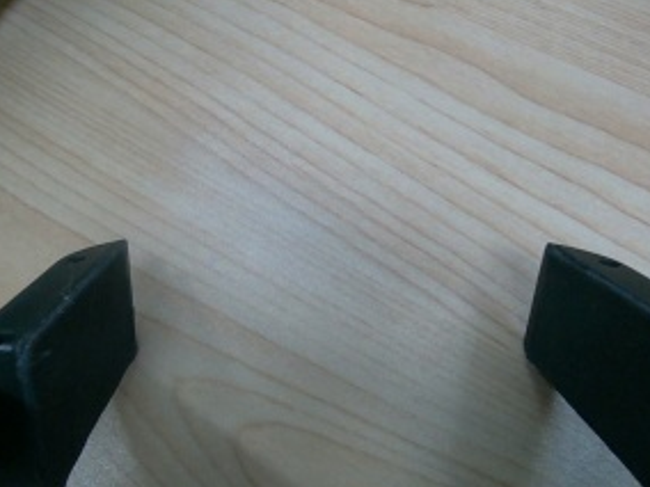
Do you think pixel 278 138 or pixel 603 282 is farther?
pixel 278 138

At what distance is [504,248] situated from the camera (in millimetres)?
115

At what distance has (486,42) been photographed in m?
0.15

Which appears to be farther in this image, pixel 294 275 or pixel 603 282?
pixel 294 275

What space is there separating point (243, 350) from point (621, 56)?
134 millimetres

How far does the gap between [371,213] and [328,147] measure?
0.02 meters

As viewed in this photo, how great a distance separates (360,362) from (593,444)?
0.04 metres

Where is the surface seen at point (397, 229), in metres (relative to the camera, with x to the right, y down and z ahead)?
(0.016, -0.003, 0.115)

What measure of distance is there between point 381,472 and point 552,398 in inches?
1.45

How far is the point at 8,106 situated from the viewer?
12.5 cm

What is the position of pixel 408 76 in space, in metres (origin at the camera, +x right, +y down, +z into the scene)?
(0.022, -0.046, 0.139)

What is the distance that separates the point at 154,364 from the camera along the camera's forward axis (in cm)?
9.6

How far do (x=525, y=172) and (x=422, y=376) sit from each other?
59 mm

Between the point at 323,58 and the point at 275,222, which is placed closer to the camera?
the point at 275,222

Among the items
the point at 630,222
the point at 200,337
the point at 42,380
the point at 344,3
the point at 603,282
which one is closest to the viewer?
the point at 42,380

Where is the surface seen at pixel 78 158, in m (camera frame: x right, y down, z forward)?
(-0.061, -0.021, 0.118)

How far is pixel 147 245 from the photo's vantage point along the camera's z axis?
0.11 meters

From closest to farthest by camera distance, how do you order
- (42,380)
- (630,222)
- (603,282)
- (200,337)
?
1. (42,380)
2. (603,282)
3. (200,337)
4. (630,222)

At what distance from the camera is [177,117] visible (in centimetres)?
12.7

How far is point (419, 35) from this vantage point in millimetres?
147

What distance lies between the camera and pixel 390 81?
138 mm

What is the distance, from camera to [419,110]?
5.25 inches

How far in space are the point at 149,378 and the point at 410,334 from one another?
5.3cm
